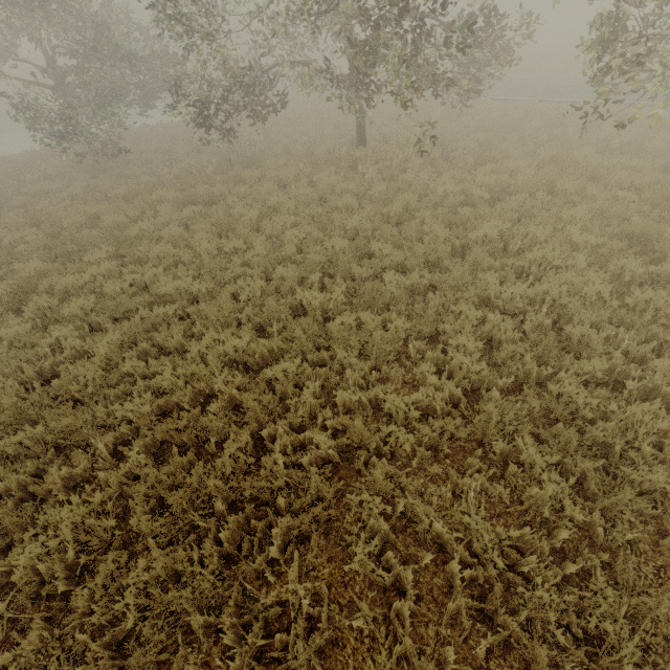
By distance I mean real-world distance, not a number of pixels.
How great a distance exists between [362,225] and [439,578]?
757 cm

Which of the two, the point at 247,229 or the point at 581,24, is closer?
the point at 247,229

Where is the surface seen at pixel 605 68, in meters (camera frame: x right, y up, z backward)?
(6.10, 6.01, -7.55)

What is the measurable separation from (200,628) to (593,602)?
359 cm

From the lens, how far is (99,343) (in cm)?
561

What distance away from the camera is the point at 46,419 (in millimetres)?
4980

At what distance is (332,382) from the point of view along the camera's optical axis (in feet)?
17.6

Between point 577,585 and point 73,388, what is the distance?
701 centimetres

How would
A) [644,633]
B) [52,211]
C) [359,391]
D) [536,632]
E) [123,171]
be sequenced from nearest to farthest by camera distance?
[644,633] → [536,632] → [359,391] → [52,211] → [123,171]

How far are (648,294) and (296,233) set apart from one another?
7066mm

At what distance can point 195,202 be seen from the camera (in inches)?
454

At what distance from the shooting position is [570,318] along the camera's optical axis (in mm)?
5668

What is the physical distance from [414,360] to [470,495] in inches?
92.3

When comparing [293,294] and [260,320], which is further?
[293,294]

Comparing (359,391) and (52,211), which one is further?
(52,211)

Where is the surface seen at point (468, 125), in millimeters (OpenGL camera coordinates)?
(6350, 9986, -15938)

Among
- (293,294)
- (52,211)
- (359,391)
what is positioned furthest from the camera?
(52,211)

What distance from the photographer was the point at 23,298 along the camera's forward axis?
790 centimetres

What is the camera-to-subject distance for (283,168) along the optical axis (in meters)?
13.7

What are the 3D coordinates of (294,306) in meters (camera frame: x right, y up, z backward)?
(-0.81, 0.58, -6.75)

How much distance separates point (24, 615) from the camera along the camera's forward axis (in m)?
3.31

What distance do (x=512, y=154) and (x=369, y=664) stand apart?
46.1ft

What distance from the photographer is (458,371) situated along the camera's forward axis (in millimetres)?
4906
